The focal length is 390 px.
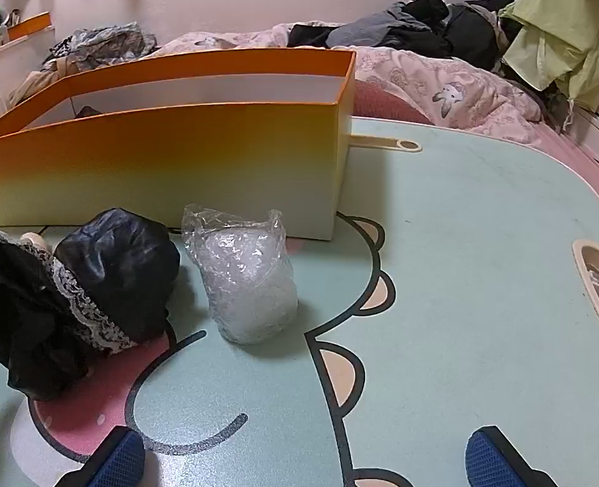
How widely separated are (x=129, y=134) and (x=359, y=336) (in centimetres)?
13.0

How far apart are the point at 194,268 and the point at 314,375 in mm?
75

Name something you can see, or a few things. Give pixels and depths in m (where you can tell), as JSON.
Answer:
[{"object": "clear plastic bag", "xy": [246, 276]}, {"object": "black lace-trimmed cloth", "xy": [75, 302]}, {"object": "table", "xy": [492, 276], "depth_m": 0.160}]

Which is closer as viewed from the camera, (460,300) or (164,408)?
(164,408)

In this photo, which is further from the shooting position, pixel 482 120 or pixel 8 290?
pixel 482 120

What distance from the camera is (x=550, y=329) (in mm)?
135

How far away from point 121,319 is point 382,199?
0.481 feet

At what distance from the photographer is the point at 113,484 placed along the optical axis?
2.92 inches

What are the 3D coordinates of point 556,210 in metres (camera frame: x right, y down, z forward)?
(0.165, -0.029, 0.209)

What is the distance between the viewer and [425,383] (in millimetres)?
119

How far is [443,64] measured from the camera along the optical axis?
65.2 centimetres

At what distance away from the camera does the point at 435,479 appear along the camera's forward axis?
0.303ft

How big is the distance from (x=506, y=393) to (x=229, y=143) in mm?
144

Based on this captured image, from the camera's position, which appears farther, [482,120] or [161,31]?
[161,31]

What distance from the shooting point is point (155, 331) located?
13.4 cm

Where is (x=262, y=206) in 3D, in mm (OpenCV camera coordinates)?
(-17, -17, 174)

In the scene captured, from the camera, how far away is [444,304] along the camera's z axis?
14.7 cm

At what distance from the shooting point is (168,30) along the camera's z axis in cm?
121.2
